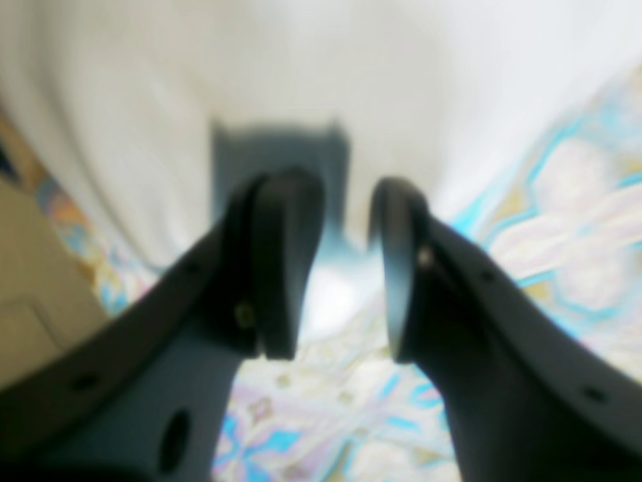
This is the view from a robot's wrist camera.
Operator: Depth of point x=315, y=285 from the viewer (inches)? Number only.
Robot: 7.9
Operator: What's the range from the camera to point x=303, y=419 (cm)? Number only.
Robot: 22.4
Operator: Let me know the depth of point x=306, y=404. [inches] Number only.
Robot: 8.7
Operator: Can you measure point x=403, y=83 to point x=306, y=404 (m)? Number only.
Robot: 0.160
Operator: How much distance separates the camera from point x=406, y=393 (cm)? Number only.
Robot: 21.7
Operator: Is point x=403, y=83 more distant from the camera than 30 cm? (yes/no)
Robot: No.
